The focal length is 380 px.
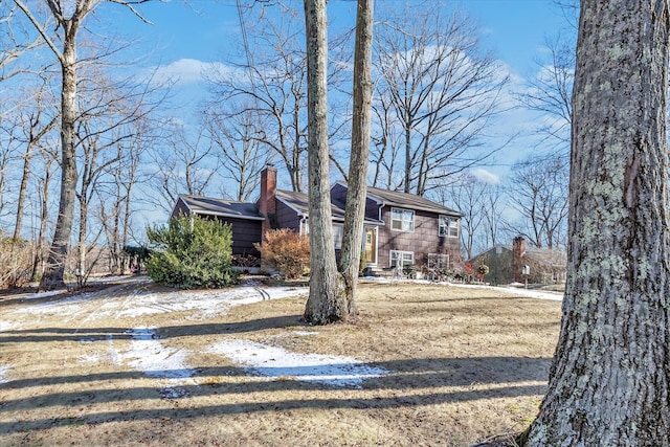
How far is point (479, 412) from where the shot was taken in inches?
125

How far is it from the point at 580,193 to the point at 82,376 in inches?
180

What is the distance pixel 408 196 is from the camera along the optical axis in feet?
69.9

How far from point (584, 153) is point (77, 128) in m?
16.8

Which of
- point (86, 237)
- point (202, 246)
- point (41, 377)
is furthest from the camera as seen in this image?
point (86, 237)

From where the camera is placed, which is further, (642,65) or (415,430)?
(415,430)

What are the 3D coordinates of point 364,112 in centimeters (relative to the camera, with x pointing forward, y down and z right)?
(675, -196, 53)

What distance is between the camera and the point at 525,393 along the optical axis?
143 inches

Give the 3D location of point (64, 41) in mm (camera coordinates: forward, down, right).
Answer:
(11320, -5391, -8009)

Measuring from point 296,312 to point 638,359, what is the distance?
5299 mm

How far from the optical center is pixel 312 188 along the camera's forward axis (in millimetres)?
5910

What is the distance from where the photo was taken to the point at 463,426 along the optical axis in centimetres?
295

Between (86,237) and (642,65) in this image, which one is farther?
(86,237)

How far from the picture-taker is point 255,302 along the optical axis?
8242 millimetres

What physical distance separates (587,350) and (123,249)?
71.7 feet

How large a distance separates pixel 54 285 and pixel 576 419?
41.5 feet

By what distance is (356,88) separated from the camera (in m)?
6.80

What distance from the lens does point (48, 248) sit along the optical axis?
10523 millimetres

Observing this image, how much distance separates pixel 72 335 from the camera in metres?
5.60

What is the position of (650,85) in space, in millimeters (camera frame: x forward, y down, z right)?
(2094, -756, 1728)

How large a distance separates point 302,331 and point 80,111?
506 inches

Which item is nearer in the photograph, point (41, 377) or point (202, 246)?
point (41, 377)

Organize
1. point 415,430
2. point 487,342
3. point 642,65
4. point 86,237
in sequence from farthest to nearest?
point 86,237, point 487,342, point 415,430, point 642,65
